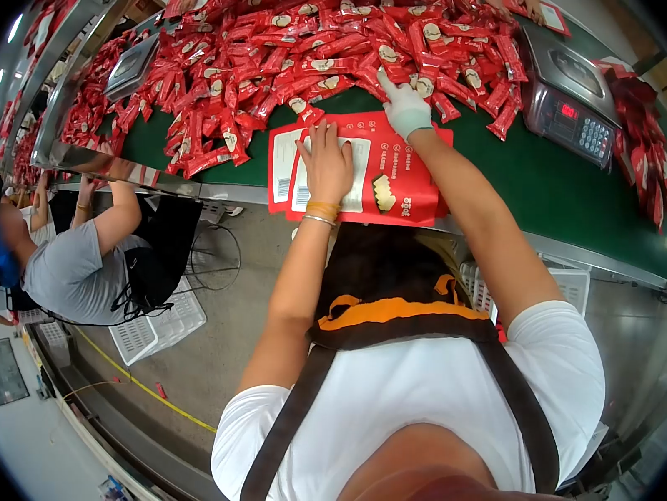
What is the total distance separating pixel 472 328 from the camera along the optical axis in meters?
0.232

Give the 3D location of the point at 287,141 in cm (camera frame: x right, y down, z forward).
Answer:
(-10.0, -23.8, 52.1)

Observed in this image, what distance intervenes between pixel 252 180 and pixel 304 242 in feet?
0.794

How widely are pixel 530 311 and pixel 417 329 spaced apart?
125 mm

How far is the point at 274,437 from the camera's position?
190 mm

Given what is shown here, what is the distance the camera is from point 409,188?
0.427 meters

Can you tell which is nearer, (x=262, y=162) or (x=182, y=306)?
(x=262, y=162)

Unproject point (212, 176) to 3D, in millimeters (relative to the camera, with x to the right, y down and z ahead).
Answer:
(-298, -182, 564)

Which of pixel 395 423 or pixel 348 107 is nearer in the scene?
pixel 395 423

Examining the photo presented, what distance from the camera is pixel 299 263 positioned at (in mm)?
407

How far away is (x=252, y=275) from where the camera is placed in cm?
121.4

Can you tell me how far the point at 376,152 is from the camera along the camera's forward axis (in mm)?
468

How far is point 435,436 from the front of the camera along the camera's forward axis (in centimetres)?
15.0

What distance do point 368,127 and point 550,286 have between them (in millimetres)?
448

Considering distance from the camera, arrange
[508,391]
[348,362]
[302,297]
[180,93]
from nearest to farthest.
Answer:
[508,391], [348,362], [302,297], [180,93]

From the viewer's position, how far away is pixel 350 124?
0.503m

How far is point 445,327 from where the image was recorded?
24.3 cm

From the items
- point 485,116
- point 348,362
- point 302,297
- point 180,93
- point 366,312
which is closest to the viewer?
point 348,362

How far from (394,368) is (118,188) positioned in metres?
0.790

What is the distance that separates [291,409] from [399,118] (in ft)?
1.563

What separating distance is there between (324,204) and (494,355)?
0.333 meters

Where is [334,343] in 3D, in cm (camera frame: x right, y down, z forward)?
(0.1, 10.4, 27.4)
